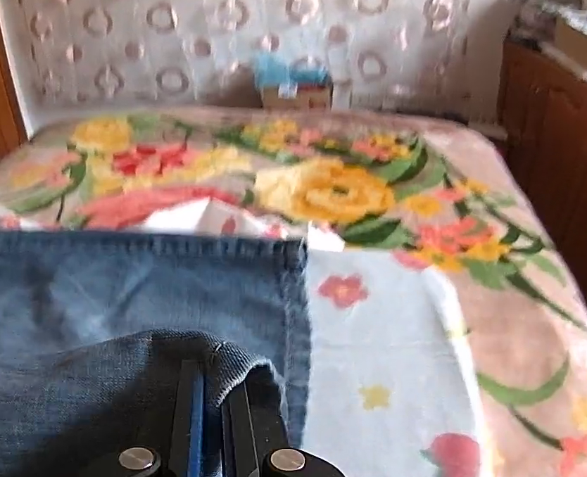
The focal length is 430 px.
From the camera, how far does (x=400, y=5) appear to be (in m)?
1.646

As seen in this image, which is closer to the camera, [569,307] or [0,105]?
[569,307]

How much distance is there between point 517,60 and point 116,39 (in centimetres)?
180.1

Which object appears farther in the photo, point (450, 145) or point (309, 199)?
point (450, 145)

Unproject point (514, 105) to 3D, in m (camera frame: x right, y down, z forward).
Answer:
(1.013, -0.597, 1.733)

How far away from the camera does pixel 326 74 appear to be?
176.8cm

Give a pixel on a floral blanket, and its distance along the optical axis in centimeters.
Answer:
(354, 185), 84.9 centimeters

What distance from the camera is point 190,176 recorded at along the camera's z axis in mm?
877

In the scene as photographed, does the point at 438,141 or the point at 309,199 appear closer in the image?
the point at 309,199

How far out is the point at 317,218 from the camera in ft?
2.415

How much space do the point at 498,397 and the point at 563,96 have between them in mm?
1403

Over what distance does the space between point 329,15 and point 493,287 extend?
5.029 feet

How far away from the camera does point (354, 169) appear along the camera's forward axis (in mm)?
909

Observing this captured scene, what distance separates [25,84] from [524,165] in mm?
2389

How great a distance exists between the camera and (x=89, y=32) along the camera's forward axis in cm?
173.3

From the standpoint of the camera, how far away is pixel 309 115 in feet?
3.891

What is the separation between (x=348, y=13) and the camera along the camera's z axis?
1702 mm

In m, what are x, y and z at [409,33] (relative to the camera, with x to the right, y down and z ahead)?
(0.531, -0.875, 1.705)
